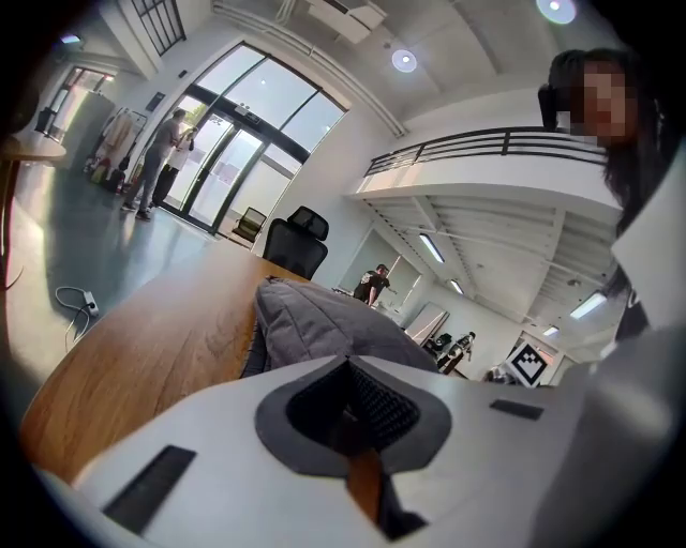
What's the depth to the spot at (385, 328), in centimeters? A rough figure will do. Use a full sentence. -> From where the picture was taken, the spot at (385, 328) is about 25 cm away.
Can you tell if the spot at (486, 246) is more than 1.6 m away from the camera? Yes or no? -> yes
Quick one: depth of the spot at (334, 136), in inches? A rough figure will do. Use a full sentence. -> The spot at (334, 136) sits 125 in from the camera.
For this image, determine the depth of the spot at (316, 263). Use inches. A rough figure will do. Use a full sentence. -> Relative to the camera, the spot at (316, 263) sits at a depth of 55 in.
